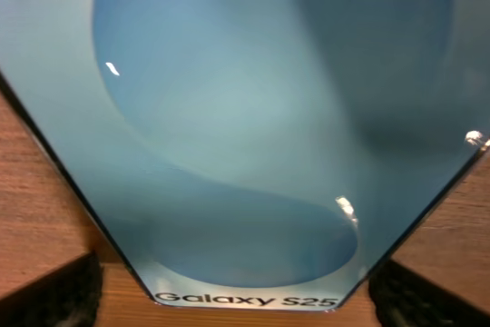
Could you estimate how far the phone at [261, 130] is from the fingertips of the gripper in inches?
2.4 inches
